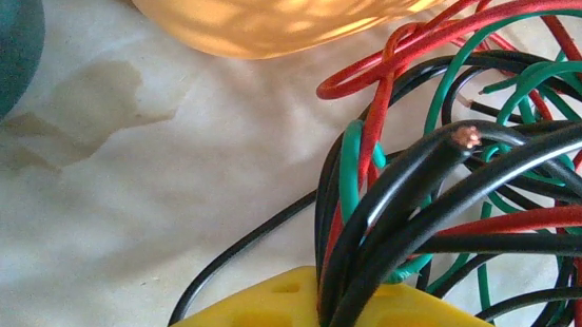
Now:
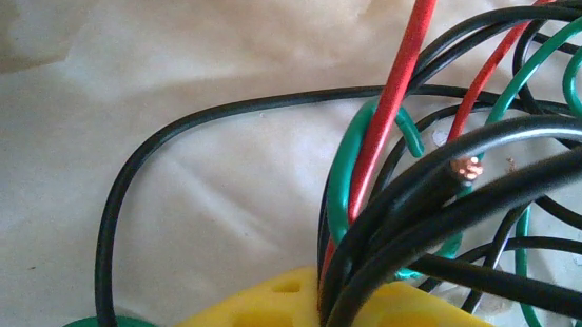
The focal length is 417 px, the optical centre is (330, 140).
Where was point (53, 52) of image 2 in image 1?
[165, 112]
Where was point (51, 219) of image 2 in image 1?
[158, 243]
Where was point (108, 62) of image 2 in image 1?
[204, 122]
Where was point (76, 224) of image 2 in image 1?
[176, 248]
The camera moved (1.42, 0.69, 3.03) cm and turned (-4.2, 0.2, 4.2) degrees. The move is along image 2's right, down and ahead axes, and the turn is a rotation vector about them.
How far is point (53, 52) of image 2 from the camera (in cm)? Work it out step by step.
Same point in image 1: (165, 112)
Lens distortion: small
Without the rotation = (165, 112) rotated by (4.2, -0.2, -4.2) degrees = (159, 93)
Disparity in x = 159 - 53 = 106 px
Pixels from centre = 159 - 330 = -171 px
Depth = (focal length × move right - pixels from centre × move ahead) / disparity = (417 × 1.42 - (-171) × 3.03) / 106 = (592.14 - (-518.13)) / 106 = 1110.27 / 106 = 10.5 cm
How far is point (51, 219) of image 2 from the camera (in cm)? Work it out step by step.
Same point in image 1: (158, 243)
Lens distortion: small
Without the rotation = (158, 243) rotated by (4.2, -0.2, -4.2) degrees = (166, 223)
Disparity in x = 166 - 51 = 115 px
Pixels from centre = 166 - 330 = -164 px
Depth = (focal length × move right - pixels from centre × move ahead) / disparity = (417 × 1.42 - (-164) × 3.03) / 115 = (592.14 - (-496.92)) / 115 = 1089.06 / 115 = 9.5 cm
